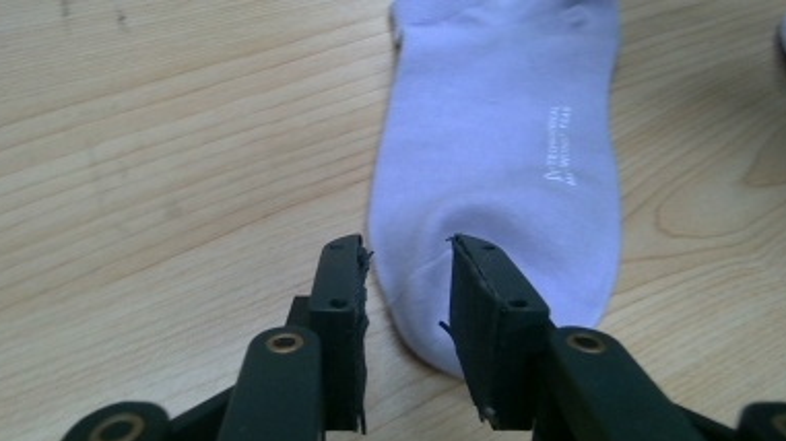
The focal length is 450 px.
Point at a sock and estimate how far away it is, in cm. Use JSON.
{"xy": [496, 163], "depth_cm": 15.0}
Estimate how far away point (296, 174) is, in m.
0.15
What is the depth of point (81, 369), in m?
0.12
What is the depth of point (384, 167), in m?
0.15
